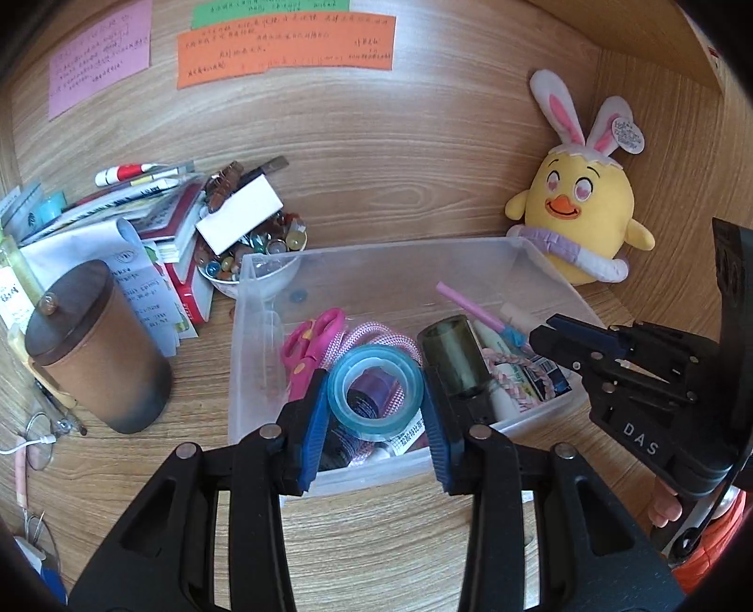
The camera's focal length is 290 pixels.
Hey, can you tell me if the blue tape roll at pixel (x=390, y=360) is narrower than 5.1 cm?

yes

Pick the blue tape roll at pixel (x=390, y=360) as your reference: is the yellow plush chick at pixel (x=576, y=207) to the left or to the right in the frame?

right

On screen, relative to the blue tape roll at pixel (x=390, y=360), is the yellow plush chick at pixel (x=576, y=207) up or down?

up

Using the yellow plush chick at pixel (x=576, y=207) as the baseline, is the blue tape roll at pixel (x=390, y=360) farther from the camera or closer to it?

closer

